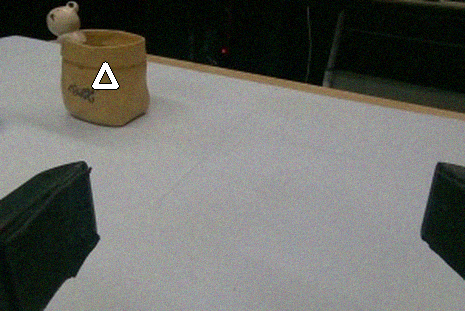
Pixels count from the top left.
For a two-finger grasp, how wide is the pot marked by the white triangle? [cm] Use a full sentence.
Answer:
The real width of the pot marked by the white triangle is roughly 7.7 centimetres.
